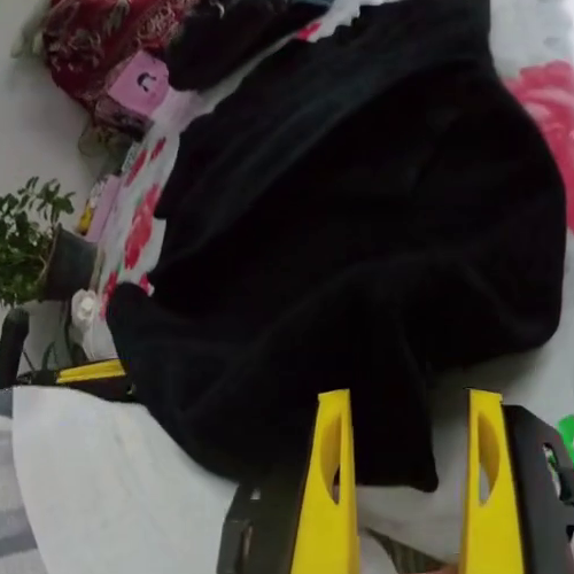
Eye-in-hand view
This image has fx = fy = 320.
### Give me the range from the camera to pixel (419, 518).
16.2 cm.

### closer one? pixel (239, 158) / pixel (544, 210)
Pixel (544, 210).

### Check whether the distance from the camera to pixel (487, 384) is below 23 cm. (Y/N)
Y.

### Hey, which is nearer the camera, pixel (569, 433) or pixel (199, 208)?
Pixel (569, 433).

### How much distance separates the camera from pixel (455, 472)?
15.8 cm.

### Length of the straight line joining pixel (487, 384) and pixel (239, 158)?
35.7 cm.

